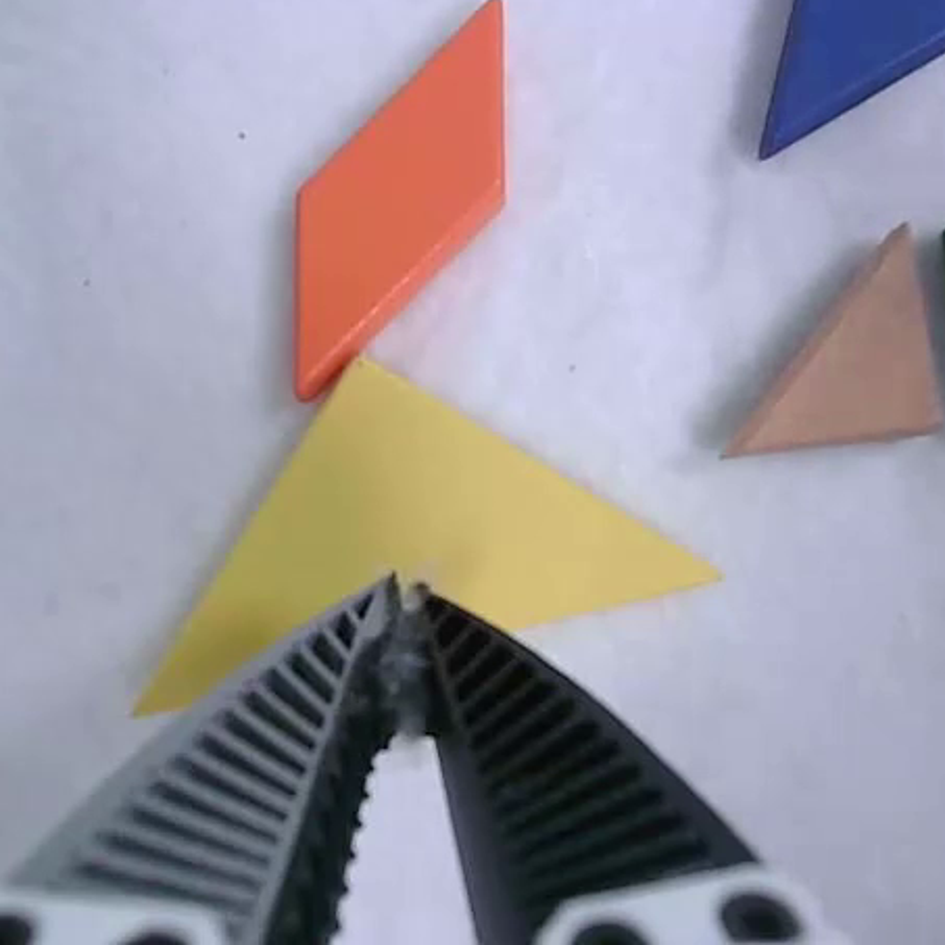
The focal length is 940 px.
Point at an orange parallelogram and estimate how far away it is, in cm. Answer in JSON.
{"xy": [399, 201], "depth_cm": 15.1}
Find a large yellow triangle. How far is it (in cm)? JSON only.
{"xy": [428, 518], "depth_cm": 14.5}
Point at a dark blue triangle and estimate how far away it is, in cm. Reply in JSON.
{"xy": [879, 26], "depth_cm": 14.8}
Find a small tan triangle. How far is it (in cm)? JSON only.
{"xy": [856, 361], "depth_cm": 14.6}
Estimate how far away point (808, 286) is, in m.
0.154
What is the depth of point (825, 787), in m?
0.148
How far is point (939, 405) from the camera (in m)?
0.144
